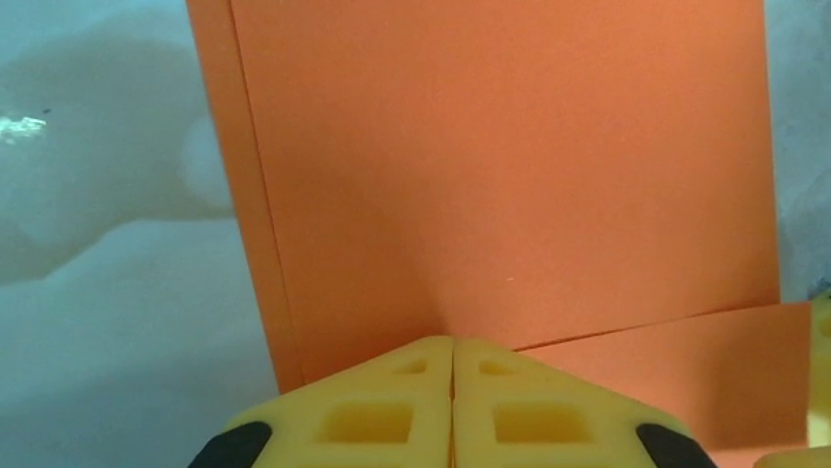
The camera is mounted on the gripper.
[request] which direction should the robot hand go, and how much, to face the orange paper sheet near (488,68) straight on
I need it in millimetres.
[reply] right by 5 mm / up by 45 mm
[request] Would the hand remain short of the orange paper sheet following a 40 mm forward move along its axis? Reply YES or NO.
[reply] NO
